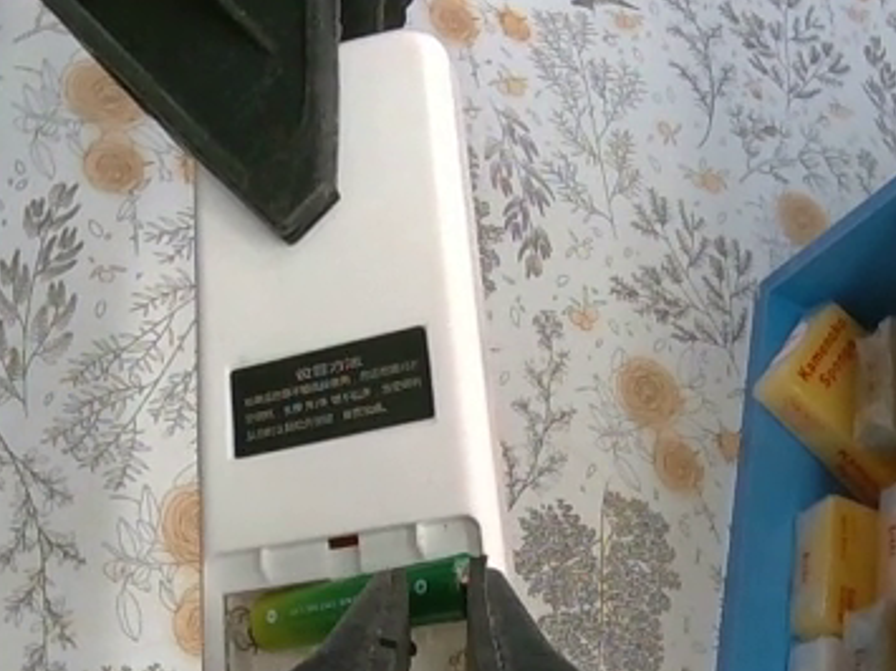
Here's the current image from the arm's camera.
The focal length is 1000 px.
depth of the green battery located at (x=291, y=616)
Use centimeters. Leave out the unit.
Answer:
16.2
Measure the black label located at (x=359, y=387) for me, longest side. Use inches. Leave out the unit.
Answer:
1.4
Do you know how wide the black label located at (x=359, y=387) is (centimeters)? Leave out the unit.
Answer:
1.6
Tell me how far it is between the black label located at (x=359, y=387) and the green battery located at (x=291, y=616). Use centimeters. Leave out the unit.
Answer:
4.0
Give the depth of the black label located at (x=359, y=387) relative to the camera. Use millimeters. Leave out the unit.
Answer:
170
